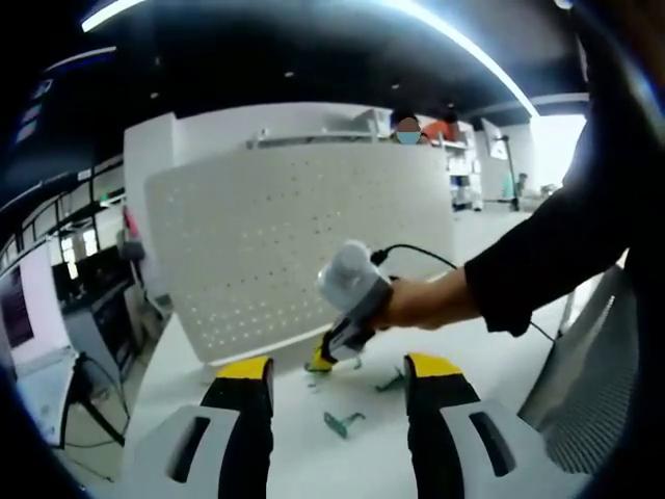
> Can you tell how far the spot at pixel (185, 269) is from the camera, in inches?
12.2
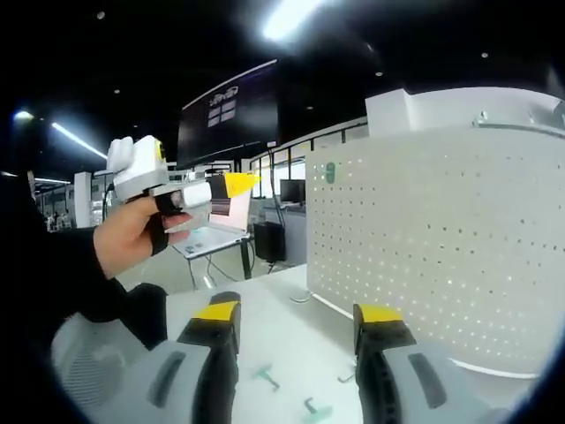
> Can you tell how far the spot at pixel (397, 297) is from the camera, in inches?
10.6
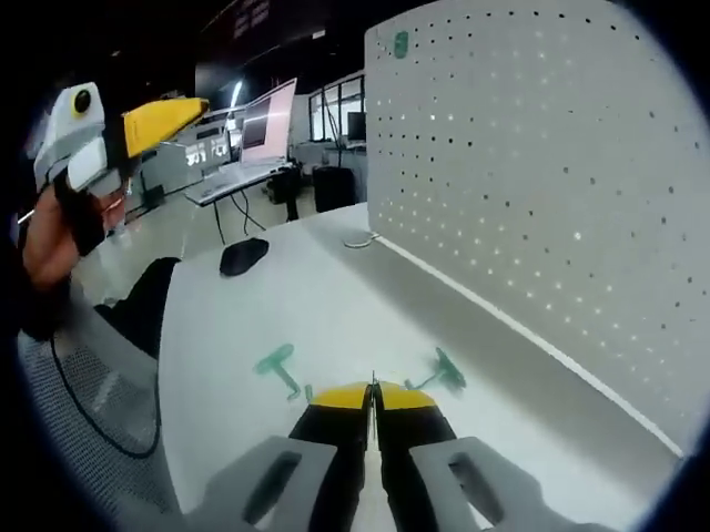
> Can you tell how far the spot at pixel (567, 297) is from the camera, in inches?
6.4
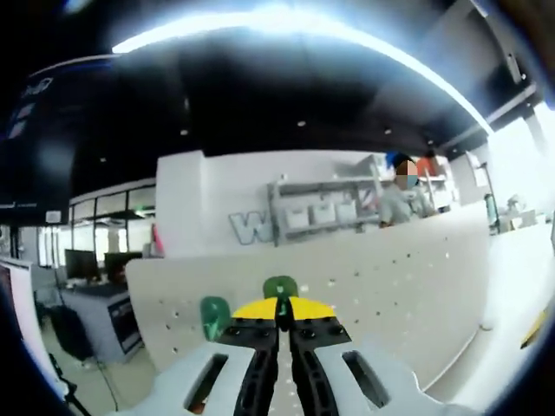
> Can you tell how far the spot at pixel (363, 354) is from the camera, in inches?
1.8
